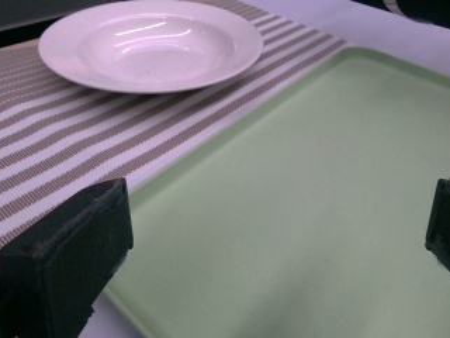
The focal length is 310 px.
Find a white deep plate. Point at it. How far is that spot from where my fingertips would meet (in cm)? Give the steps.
Where the fingertips would meet: pixel (279, 186), depth ≈ 11.2 cm
White deep plate: pixel (151, 44), depth ≈ 35.2 cm
Forward = object depth − fingertip depth = 35.2 − 11.2 = 24.0 cm
Right of the fingertips ≈ -12.6 cm
Down from the fingertips ≈ -15.1 cm
Total distance = √(forward² + right² + down²) = √(24.0² + (-12.6)² + (-15.1)²) = 31.0 cm
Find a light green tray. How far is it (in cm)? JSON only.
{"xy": [348, 196], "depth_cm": 21.6}
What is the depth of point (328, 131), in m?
0.268
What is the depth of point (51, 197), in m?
0.202
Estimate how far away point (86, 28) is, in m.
0.320
